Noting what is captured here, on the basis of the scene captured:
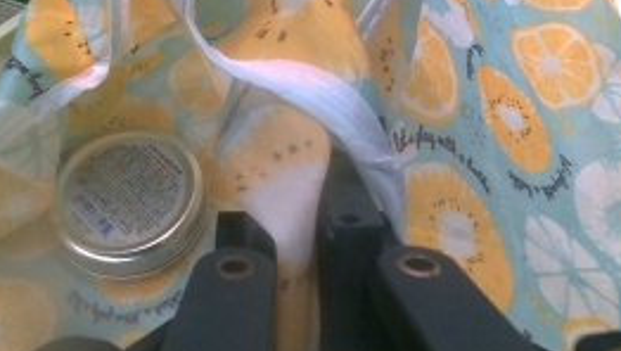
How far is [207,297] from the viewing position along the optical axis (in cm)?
6.4

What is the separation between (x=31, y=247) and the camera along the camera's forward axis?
0.20 m

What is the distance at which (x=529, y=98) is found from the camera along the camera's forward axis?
0.25 metres

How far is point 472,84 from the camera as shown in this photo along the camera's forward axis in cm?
24.6

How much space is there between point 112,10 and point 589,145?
213 millimetres

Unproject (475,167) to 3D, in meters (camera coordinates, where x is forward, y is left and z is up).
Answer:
(0.233, -0.070, 0.004)

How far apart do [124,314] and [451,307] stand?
0.16 metres

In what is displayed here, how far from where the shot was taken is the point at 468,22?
260 mm

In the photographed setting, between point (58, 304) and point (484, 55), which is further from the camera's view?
point (484, 55)

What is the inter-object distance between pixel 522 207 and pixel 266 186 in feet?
0.57

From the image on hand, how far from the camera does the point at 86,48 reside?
164mm

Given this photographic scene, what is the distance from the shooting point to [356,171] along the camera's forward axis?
0.09 meters

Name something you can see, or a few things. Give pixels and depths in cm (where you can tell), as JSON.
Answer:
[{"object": "fruit-print bag", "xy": [484, 107], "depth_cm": 24.4}, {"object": "round tin", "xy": [129, 202]}]

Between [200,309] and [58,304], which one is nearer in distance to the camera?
[200,309]

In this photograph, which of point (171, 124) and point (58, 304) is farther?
point (171, 124)

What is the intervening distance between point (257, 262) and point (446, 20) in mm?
216

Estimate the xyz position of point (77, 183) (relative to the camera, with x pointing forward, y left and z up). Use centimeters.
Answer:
(20.8, 9.9, -0.4)

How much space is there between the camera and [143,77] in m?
0.23
